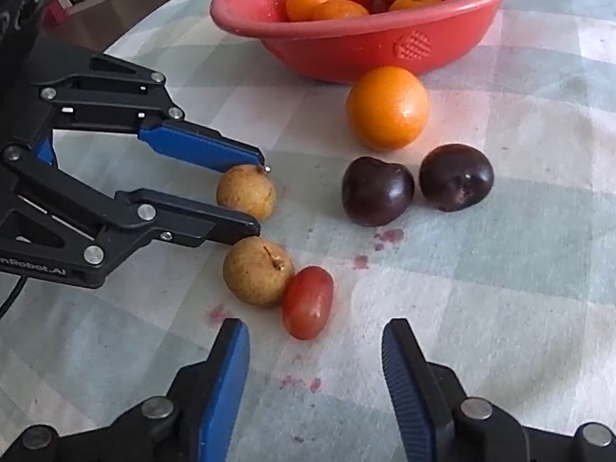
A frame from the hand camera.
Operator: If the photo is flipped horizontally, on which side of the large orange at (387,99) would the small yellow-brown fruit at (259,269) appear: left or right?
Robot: right
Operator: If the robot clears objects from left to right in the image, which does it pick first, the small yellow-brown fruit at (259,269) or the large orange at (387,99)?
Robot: the small yellow-brown fruit
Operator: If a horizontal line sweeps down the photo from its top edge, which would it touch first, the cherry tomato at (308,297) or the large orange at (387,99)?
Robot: the large orange
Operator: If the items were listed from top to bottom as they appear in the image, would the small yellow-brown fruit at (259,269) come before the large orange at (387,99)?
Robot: no
